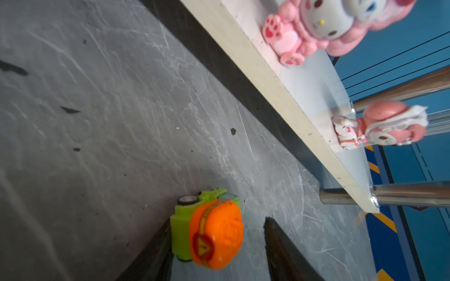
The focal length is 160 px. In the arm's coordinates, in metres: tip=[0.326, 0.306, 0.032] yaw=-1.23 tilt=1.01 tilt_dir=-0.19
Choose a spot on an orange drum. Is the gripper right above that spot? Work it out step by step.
Orange drum: at (216, 225)
Going straight down, the gripper lands at: (218, 226)
Offset right in the picture ≈ -0.016 m
Offset up in the picture ≈ 0.003 m
Picture right, in the arm's axes = (cos(yaw), sin(yaw)) = (cos(-1.23), sin(-1.23)) = (0.334, -0.942)
Picture up, in the arm's axes = (-sin(yaw), cos(yaw)) = (0.942, 0.334)
Move = offset right × picture right + offset up × picture up = -0.016 × (0.334, -0.942) + 0.003 × (0.942, 0.334) = (-0.003, 0.016) m
Target = tip + move = (0.326, 0.306) + (-0.003, 0.016) = (0.323, 0.322) m
Length of the move = √((-0.003)² + 0.016²) = 0.016 m
Lined up (within 0.02 m)? 0.016 < 0.02, so yes
